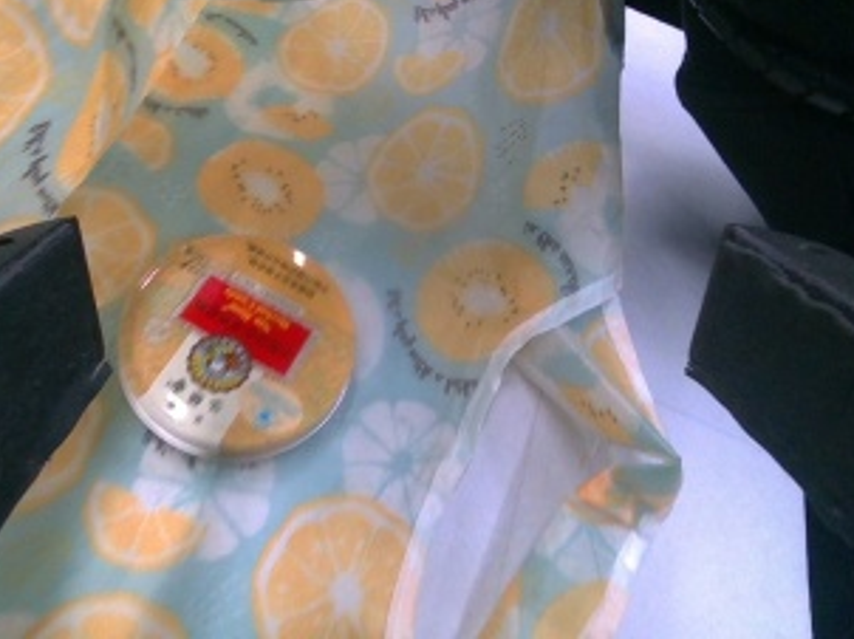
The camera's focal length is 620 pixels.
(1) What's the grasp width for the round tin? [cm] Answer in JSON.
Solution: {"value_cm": 6.9}
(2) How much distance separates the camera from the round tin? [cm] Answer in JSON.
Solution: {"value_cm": 18.0}
